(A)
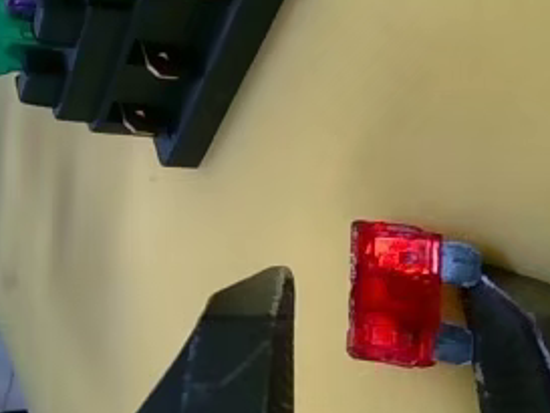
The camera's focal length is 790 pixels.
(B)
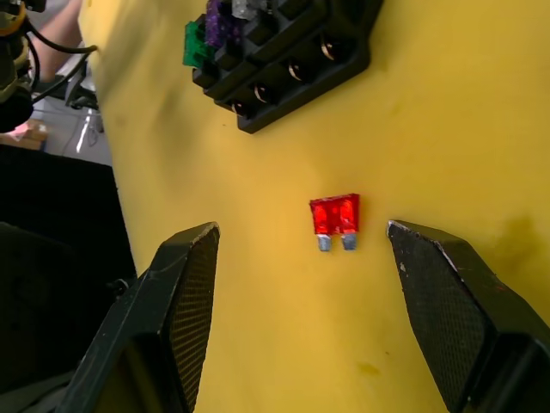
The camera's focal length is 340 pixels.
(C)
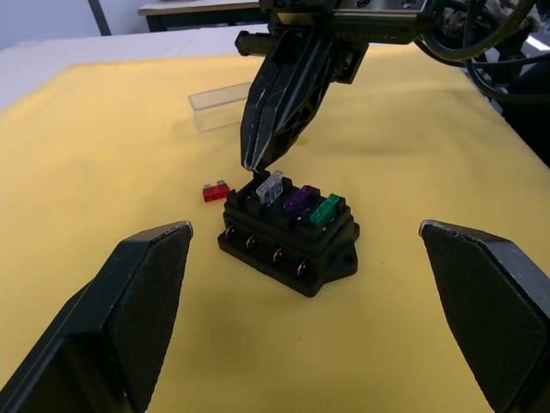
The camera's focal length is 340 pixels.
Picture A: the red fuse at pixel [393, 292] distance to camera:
10 centimeters.
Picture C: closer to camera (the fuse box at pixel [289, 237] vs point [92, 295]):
Point [92, 295].
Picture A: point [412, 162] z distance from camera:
11 centimeters.
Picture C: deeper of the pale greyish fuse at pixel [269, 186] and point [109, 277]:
The pale greyish fuse at pixel [269, 186].
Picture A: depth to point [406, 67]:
11 centimeters.
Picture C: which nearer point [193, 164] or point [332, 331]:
Point [332, 331].
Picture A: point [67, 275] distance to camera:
24 centimeters.
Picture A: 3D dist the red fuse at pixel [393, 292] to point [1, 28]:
10 centimeters.
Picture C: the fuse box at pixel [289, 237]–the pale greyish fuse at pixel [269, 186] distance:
3 centimeters.
